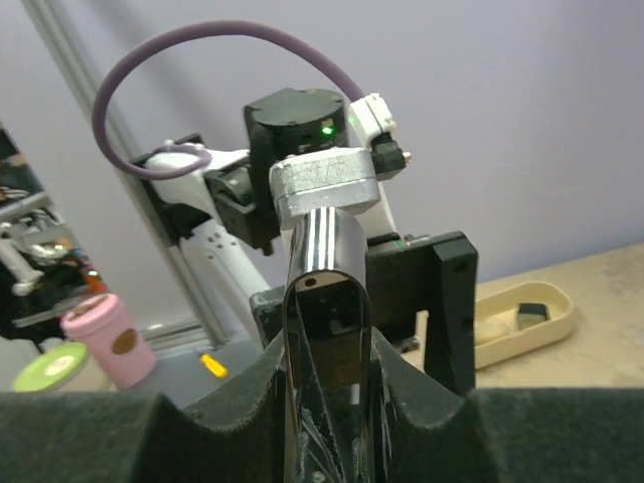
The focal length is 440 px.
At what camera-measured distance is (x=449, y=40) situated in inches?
24.90

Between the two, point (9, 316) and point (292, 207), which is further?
point (9, 316)

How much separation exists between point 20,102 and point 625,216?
1.062 m

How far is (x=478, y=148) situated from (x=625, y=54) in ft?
0.782

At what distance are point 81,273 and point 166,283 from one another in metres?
0.839

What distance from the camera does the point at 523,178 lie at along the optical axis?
0.712 meters

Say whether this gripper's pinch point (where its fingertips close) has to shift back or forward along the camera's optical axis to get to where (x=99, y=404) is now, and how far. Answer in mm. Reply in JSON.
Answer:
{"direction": "back", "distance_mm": 114}

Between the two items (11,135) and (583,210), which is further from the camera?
(11,135)

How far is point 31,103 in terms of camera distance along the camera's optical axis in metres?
0.770

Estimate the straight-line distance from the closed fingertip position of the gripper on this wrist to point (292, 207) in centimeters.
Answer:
5.0

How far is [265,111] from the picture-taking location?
0.265 meters

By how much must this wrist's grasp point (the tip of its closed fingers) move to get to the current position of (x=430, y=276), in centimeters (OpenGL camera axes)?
(5.3, 1.0, -7.7)

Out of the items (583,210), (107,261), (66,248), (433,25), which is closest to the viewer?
(433,25)

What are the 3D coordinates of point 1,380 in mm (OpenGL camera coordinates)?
(-1528, -665, -2103)

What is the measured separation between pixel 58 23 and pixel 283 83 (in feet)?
1.151

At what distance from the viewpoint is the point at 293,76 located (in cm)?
68.0

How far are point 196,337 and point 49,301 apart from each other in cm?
93.3

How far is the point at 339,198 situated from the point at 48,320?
177.0 cm

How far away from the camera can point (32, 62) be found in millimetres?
737

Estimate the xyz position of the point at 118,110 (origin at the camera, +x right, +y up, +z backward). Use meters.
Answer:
(-0.337, 0.217, -0.733)

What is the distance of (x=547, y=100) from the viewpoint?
25.81 inches

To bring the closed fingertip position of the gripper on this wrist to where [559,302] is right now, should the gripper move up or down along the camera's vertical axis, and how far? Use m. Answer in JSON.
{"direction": "down", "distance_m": 0.062}

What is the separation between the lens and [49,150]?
0.807 metres

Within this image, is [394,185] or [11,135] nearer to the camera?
[394,185]

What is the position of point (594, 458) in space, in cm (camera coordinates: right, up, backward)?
(1.9, -1.5, -3.0)

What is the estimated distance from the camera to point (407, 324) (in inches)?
9.50

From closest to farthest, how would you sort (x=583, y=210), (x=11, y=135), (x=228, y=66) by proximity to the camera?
(x=228, y=66) → (x=583, y=210) → (x=11, y=135)
